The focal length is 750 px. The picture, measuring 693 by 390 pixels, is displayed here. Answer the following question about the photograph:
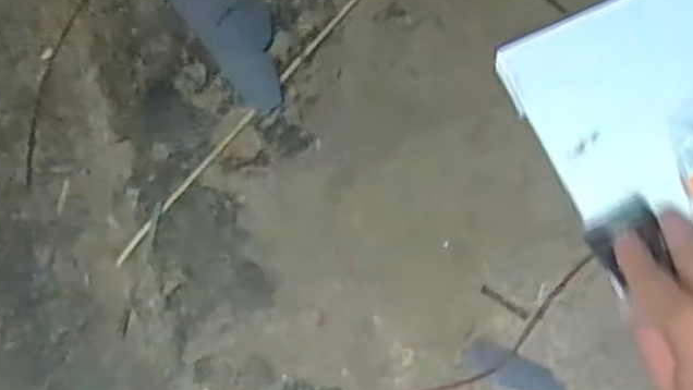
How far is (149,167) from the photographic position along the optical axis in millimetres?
1405

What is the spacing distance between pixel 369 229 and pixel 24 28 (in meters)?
0.807

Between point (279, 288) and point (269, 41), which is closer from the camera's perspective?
point (279, 288)

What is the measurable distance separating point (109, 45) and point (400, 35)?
1.895 ft

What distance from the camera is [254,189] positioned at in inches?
54.82

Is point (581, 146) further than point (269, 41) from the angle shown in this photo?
No

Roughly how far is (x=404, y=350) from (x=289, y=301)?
0.719ft

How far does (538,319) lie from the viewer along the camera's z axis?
131.0cm

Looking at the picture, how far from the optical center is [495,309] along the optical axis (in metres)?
1.325

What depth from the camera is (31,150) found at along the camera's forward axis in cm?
145.2

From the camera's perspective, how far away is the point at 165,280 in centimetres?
136.0

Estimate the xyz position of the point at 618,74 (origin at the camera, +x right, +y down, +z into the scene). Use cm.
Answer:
(16.8, -7.5, 47.1)

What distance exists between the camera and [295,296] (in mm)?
1326

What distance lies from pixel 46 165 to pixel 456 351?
0.844 meters

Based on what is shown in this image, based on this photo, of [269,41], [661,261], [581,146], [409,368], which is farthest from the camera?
[269,41]

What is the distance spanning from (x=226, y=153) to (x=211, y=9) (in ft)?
1.025

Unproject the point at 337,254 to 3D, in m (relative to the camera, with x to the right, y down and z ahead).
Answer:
(-0.017, 0.107, 1.349)

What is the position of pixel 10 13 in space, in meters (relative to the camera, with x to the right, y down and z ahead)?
(-0.676, -0.365, 1.514)

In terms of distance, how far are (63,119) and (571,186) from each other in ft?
4.033

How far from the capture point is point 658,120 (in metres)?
0.460

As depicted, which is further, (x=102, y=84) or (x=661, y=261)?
(x=102, y=84)

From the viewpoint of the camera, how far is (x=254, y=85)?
144.6 cm

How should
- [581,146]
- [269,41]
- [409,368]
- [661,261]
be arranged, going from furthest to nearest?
[269,41], [409,368], [581,146], [661,261]
